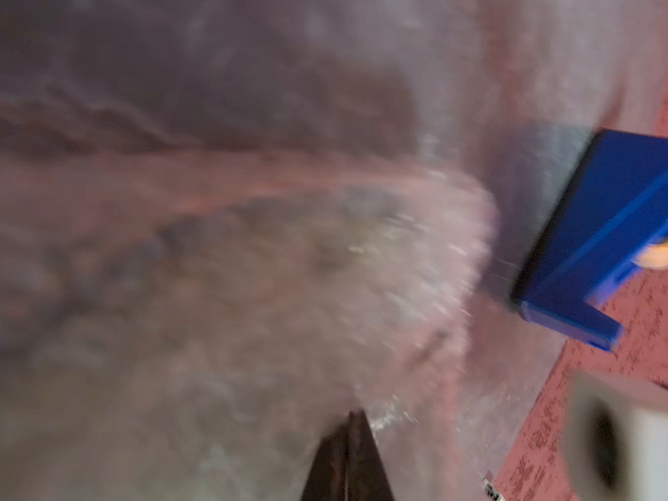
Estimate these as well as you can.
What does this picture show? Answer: A blurry close-up of crinkled, translucent material with a blue object and a whitish object with a dark opening at the right, over a reddish surface.
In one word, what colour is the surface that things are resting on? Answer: Red
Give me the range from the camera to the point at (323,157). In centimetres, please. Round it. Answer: Looks like 8 centimeters.
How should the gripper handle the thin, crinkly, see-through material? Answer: Pinch a loose fold gently and lift slowly so it doesn't tear or snag.
